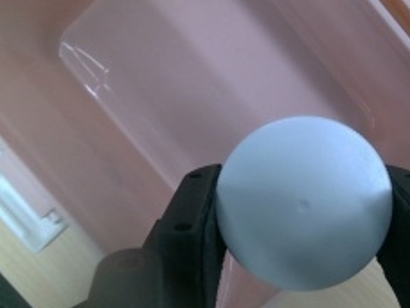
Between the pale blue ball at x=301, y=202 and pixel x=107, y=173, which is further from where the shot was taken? pixel x=107, y=173
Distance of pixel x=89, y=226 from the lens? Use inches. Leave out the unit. 7.2
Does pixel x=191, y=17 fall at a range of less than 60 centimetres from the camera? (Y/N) Y
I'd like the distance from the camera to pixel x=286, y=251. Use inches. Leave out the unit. 3.3
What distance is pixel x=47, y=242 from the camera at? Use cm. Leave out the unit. 19.7
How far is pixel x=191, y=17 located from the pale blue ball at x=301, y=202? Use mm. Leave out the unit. 234
